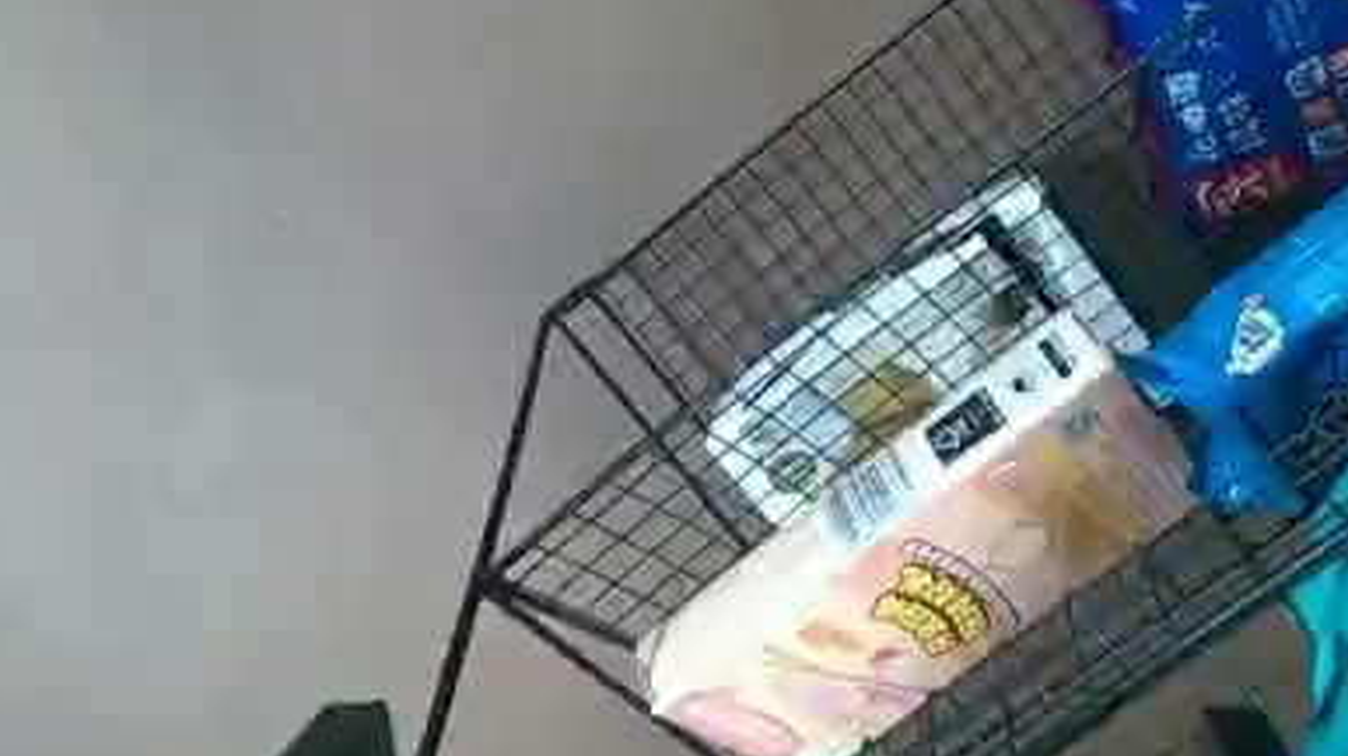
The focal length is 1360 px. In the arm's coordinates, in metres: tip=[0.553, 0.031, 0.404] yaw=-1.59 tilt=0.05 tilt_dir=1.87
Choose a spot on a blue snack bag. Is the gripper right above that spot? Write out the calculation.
Blue snack bag: at (1290, 327)
Where the gripper would land: (905, 268)
Offset right in the image: about 0.101 m
Offset up in the image: about 0.009 m (measured in the arm's xy plane; from this camera angle, the point appears below the landing spot)
Image right, in the arm's axes = (cos(yaw), sin(yaw)) = (cos(-1.59), sin(-1.59)) = (-0.019, -1.000)
Image up, in the arm's axes = (-sin(yaw), cos(yaw)) = (1.000, -0.019)
Move = offset right * image right + offset up * image up = 0.101 * (-0.019, -1.000) + 0.009 * (1.000, -0.019) = (0.007, -0.101) m
Goal = tip + move = (0.553, 0.031) + (0.007, -0.101) = (0.560, -0.070) m
Distance to move = sqrt(0.007^2 + (-0.101)^2) = 0.101 m
Lined up (within 0.02 m)? 0.101 >= 0.02, so no
